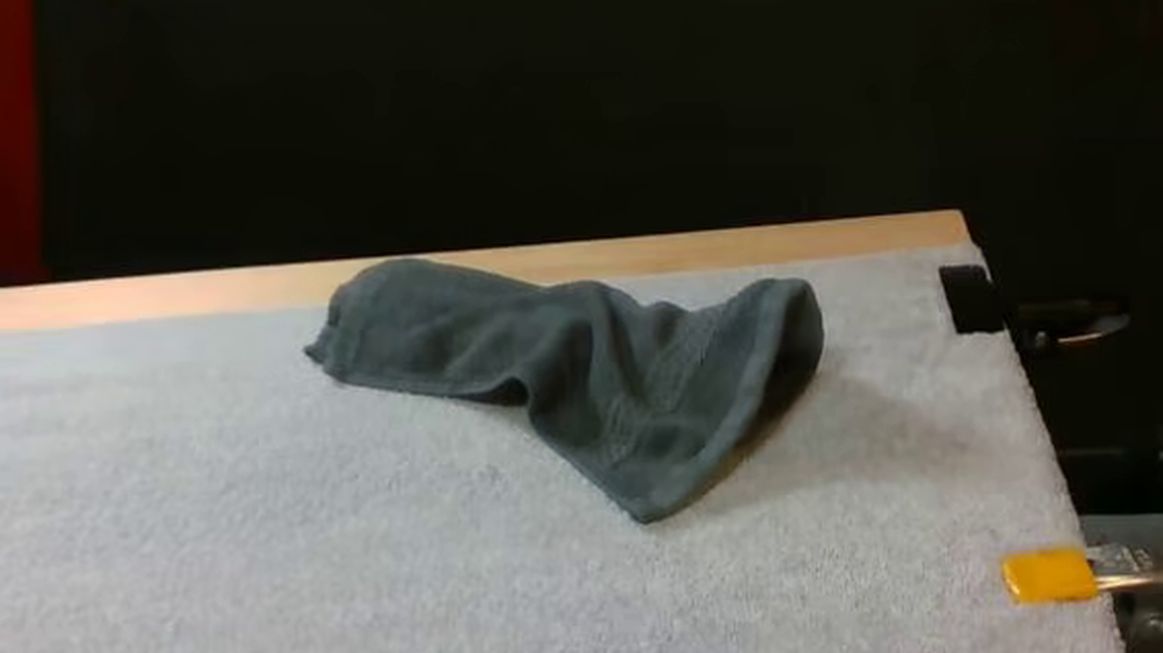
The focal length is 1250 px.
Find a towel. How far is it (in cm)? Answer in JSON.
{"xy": [646, 393], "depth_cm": 59.3}
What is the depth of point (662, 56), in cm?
122.5
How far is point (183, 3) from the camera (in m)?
1.309
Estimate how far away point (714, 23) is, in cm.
121.9
